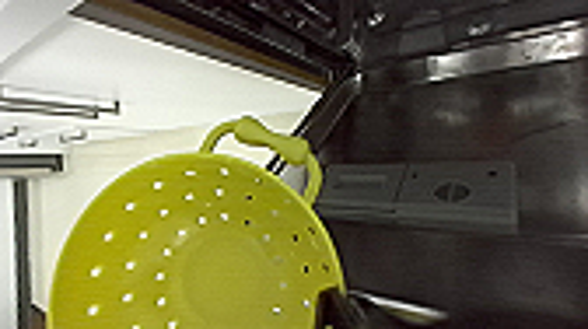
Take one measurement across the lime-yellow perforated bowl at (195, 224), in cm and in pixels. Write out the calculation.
Physical size: about 12.3 cm
Edges: (78, 224), (320, 224)
Apparent size = 320 - 78 = 242 px
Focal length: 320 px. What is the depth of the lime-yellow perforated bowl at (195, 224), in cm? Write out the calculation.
Distance = focal length * physical size / apparent size = 320 * 12.3 / 242 = 16.3 cm
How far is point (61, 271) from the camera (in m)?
0.156
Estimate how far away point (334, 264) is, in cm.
15.0
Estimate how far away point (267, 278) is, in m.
0.168
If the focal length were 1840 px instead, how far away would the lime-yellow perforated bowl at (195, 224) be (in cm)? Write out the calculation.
Distance = focal length * physical size / apparent size = 1840 * 12.3 / 242 = 93.5 cm
